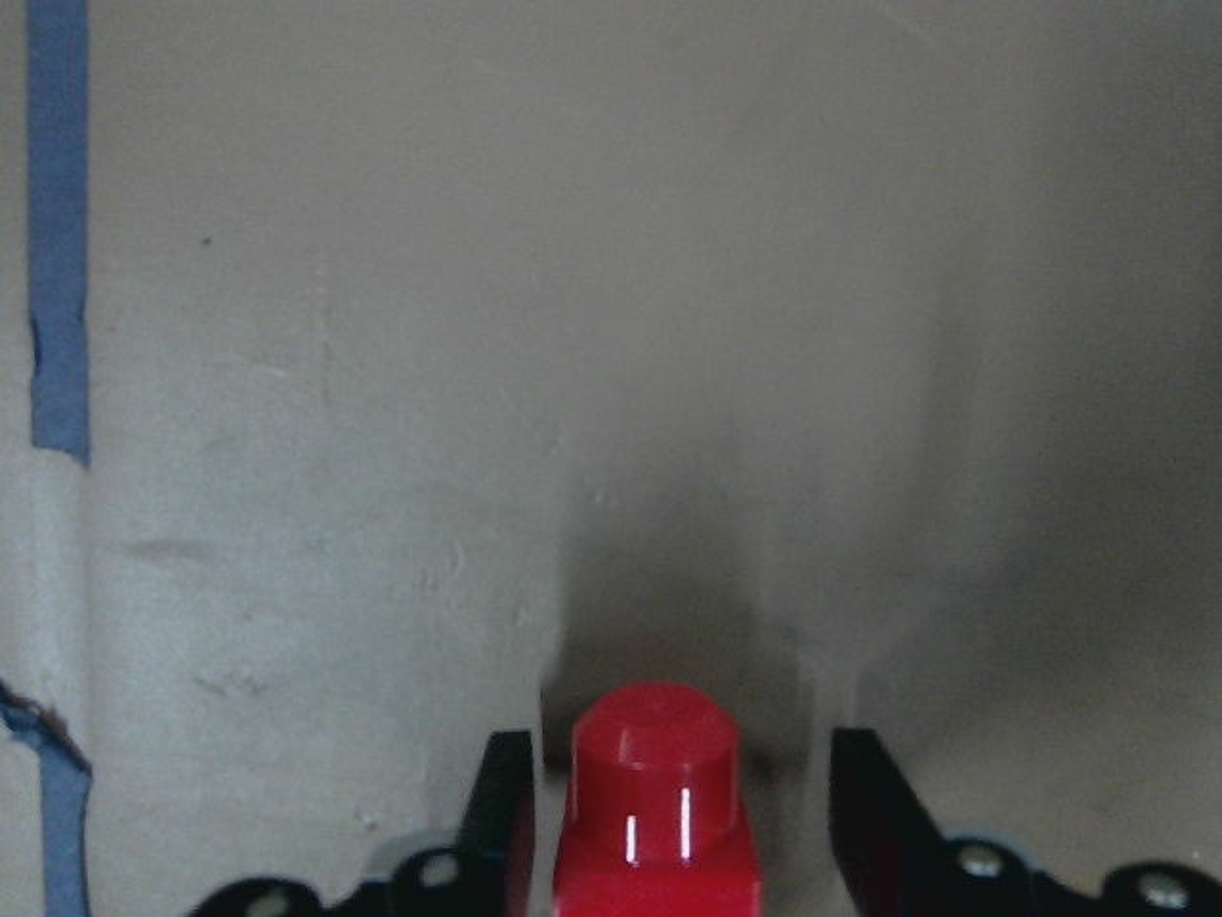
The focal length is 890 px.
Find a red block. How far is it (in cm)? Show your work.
Location: (655, 839)
Endpoints: (568, 799), (739, 799)
Size in the image = 739 - 568 = 171 px
Actual size ≈ 2.7 cm
Depth = focal length · actual size / size in the image = 890 · 2.7 / 171 = 14.1 cm
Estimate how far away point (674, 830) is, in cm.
13.3
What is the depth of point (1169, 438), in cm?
14.9
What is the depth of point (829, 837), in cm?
16.3
